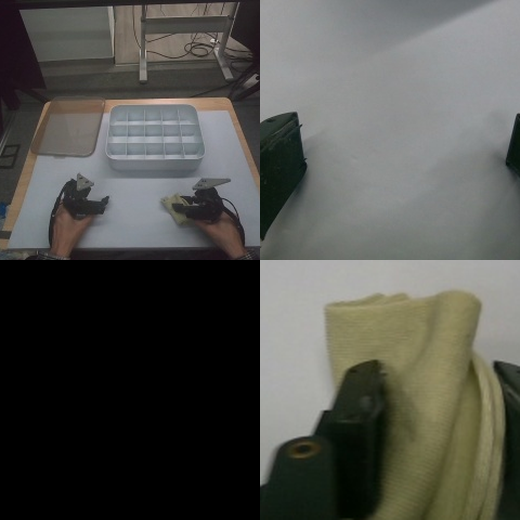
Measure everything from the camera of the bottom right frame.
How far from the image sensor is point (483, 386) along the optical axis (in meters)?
0.09

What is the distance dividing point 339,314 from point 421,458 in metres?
0.06

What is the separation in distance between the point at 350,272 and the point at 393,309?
0.202 ft

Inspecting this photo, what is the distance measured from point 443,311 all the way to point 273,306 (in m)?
0.10

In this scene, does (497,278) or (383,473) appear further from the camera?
(497,278)

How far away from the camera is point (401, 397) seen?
0.294ft

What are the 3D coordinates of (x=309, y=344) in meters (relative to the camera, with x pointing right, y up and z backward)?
(-0.033, 0.019, -0.150)

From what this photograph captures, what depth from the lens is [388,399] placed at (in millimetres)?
92

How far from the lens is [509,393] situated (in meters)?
0.08

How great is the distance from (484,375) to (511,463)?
2.2 centimetres

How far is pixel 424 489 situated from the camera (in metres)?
0.08

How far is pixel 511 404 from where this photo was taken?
7.9 centimetres

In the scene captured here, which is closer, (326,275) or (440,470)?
(440,470)

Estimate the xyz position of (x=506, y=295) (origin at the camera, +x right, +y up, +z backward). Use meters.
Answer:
(0.043, 0.035, -0.129)

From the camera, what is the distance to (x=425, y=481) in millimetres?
78

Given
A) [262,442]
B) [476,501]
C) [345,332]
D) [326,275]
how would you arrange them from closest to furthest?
[476,501] < [345,332] < [262,442] < [326,275]

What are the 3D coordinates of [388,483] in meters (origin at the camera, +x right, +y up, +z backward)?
(0.000, -0.020, -0.079)

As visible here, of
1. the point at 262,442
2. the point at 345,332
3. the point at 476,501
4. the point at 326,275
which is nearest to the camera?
the point at 476,501

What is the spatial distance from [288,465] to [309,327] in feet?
0.32

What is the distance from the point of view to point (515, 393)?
0.08 meters

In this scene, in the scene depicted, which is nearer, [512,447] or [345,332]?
[512,447]

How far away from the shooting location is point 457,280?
0.14 metres
